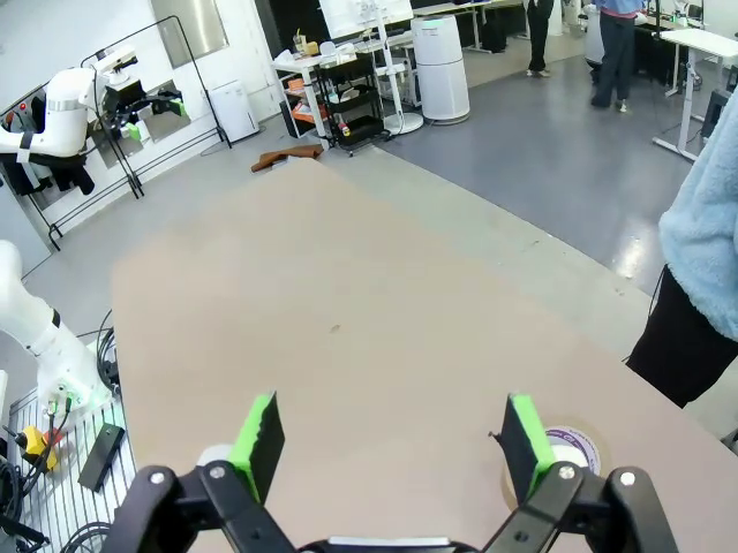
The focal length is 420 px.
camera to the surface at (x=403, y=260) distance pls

65.9 centimetres.

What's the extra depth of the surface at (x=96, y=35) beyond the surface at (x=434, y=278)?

193.1 centimetres.

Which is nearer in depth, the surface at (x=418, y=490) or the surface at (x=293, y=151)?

The surface at (x=418, y=490).

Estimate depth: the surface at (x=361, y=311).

59.8 centimetres.

